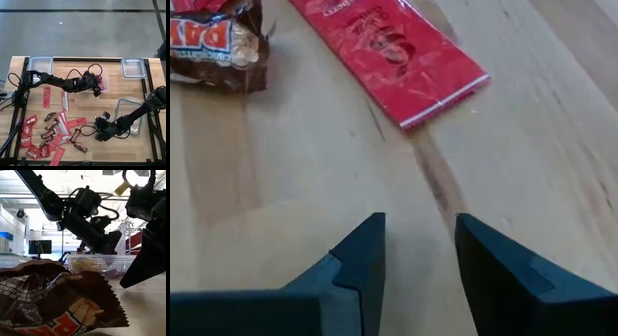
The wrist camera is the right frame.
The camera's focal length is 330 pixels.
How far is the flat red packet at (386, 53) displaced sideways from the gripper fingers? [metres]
left by 0.015 metres
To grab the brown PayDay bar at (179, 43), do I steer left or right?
left
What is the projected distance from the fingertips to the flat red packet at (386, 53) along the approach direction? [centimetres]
6.2 centimetres
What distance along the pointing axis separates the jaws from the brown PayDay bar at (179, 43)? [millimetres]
45 millimetres
